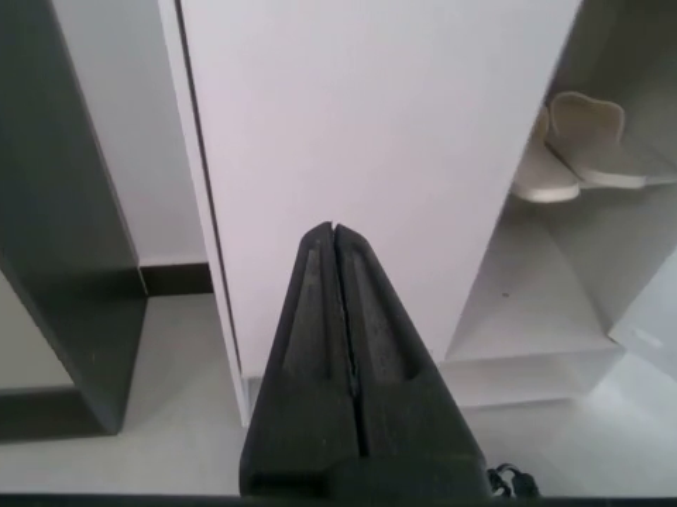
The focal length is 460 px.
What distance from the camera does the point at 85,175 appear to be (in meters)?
0.518

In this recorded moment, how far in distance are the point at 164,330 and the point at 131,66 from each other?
374 mm

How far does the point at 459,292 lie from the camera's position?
44.1 centimetres

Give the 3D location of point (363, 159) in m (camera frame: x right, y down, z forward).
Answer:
(0.017, -0.066, 0.330)

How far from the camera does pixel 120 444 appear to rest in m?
0.555

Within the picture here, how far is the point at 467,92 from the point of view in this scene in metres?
0.306

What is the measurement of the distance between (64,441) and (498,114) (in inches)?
23.97

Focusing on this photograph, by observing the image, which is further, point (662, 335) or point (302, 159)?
point (662, 335)

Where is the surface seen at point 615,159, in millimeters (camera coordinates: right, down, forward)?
(261, -89, 459)

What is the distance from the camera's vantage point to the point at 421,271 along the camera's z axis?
1.363ft

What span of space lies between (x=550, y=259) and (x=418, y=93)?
1.418 ft

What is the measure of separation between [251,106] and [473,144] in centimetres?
15.6

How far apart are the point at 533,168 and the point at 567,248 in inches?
9.96

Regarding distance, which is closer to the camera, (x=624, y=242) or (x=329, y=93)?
(x=329, y=93)

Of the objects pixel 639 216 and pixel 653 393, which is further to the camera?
pixel 653 393

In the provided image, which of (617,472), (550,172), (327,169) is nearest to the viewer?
(327,169)

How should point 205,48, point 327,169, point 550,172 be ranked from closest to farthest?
1. point 205,48
2. point 327,169
3. point 550,172

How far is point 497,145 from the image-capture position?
1.104ft

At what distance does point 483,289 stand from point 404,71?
1.244 ft

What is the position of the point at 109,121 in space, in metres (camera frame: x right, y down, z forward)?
(-0.283, -0.163, 0.543)

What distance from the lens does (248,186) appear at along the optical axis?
33.4cm

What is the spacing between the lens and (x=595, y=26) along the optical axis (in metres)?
0.561

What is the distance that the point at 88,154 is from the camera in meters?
0.531
